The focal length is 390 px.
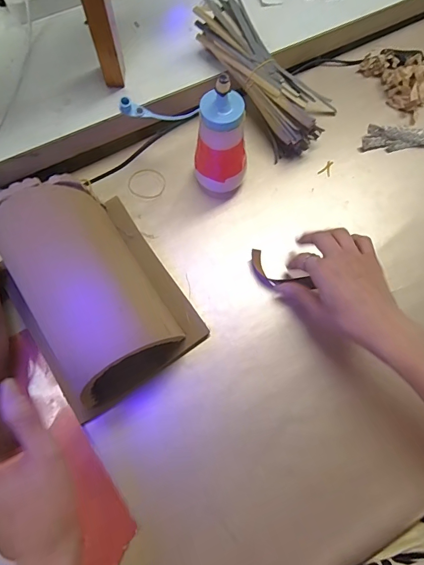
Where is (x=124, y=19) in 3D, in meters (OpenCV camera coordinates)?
(-0.127, -0.382, 0.541)

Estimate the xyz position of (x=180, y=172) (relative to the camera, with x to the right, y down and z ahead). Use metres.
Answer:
(-0.041, -0.144, 0.499)

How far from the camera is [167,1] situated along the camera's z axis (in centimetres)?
54.9

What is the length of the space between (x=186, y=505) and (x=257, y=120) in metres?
0.464

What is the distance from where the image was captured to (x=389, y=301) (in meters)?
0.362

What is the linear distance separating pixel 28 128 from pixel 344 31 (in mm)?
475

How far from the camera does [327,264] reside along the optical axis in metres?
0.365

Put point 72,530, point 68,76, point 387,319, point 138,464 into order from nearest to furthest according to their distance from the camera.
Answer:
point 72,530
point 387,319
point 138,464
point 68,76

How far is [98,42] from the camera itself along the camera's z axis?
0.433 m

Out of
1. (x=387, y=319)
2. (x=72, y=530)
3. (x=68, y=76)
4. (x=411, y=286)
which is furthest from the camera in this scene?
(x=68, y=76)

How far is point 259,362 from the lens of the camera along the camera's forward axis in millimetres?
428

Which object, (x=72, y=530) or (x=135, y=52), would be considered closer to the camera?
(x=72, y=530)

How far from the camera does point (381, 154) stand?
0.509 meters

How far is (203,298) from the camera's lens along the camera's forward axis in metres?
0.448

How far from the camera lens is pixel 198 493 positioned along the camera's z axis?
0.393 metres

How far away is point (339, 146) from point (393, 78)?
5.21 inches

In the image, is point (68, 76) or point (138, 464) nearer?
point (138, 464)

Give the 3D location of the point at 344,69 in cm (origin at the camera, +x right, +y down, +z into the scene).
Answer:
(19.7, -31.7, 55.5)

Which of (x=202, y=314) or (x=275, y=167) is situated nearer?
(x=202, y=314)

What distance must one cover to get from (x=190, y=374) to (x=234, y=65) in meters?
0.386

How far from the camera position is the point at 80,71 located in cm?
50.4

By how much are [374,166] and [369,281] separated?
8.57 inches

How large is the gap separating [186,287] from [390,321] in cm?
21.9
